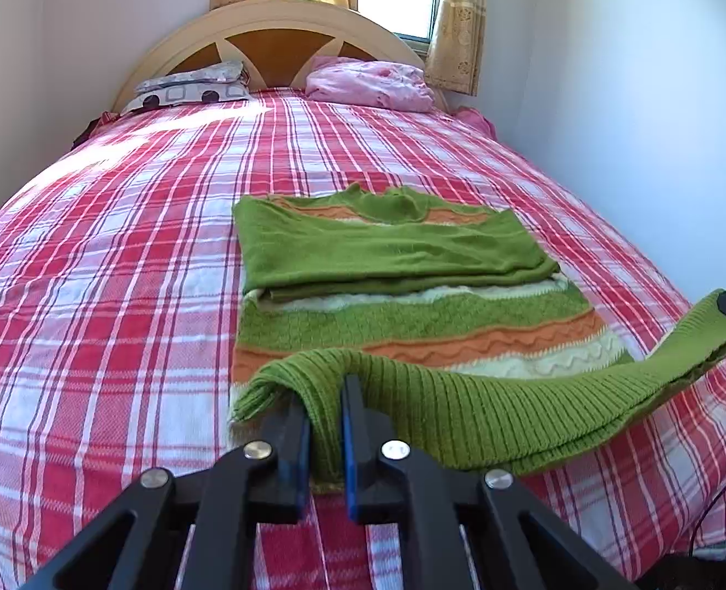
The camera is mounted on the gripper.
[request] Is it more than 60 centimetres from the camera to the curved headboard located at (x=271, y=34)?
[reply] yes
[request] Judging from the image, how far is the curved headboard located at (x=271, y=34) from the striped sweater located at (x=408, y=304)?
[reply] 176 centimetres
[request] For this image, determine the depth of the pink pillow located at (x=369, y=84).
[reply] 127 centimetres
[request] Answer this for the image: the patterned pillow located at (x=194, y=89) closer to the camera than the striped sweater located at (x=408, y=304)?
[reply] no
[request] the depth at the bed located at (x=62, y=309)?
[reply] 25 centimetres
